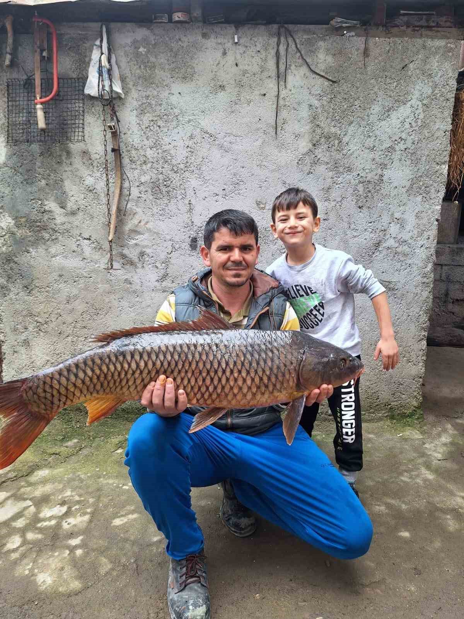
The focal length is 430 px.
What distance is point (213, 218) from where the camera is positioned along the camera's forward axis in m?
2.36

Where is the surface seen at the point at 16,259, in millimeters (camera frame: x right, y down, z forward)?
(-1835, -430, 3641)

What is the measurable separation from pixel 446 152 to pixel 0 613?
4211mm

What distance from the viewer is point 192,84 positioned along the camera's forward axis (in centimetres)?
347

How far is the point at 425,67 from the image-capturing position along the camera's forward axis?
343 centimetres

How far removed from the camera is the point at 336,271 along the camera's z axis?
107 inches

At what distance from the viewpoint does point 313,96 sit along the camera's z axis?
348 cm

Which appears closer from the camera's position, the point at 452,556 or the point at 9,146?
the point at 452,556

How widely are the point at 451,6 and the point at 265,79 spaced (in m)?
1.61

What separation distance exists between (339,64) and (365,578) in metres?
3.56

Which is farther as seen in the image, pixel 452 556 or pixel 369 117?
pixel 369 117

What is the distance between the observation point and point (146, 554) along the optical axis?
2.33m

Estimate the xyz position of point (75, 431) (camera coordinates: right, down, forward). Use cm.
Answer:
(-135, 106, 370)

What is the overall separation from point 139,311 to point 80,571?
2030 millimetres

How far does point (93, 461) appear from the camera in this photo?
3.28 m

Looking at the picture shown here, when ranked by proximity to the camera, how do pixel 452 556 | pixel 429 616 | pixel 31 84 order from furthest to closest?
1. pixel 31 84
2. pixel 452 556
3. pixel 429 616

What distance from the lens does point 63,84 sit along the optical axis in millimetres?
3463

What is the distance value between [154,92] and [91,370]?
258 centimetres

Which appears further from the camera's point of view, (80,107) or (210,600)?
(80,107)

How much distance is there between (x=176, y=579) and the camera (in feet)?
6.56

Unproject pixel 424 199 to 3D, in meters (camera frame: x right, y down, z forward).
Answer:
(1.61, -0.92, 3.58)

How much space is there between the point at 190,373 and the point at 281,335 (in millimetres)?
464

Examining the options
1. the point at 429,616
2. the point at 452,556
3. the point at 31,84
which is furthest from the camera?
the point at 31,84
